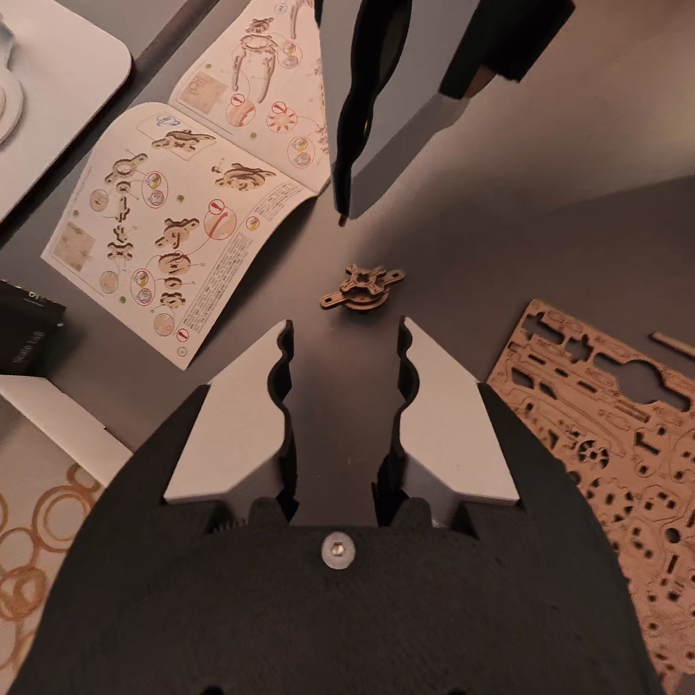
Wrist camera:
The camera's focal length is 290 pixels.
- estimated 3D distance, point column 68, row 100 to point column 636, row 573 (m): 0.48
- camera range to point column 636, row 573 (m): 0.15
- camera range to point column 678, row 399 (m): 0.17
